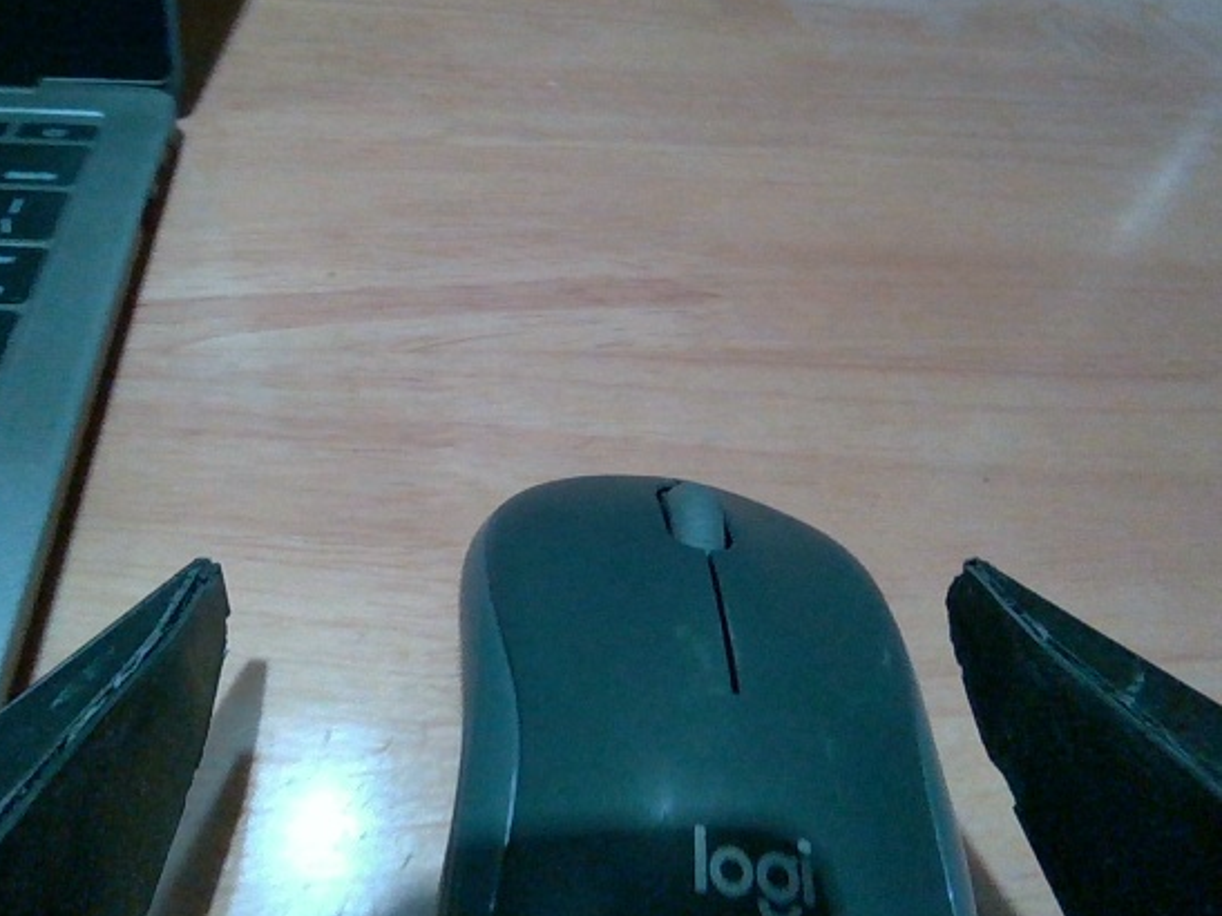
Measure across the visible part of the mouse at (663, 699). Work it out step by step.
True span ≈ 5.0 cm
Opposite edges: (463, 699), (921, 699)
Span in the image = 921 - 463 = 458 px
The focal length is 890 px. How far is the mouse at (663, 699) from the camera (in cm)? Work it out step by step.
Depth = focal length · true span / span in the image = 890 · 5.0 / 458 = 9.7 cm
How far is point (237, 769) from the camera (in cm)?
11.8
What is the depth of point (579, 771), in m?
0.087
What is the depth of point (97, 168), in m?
0.191
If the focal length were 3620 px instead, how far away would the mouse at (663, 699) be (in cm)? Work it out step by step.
Depth = focal length · true span / span in the image = 3620 · 5.0 / 458 = 39.5 cm
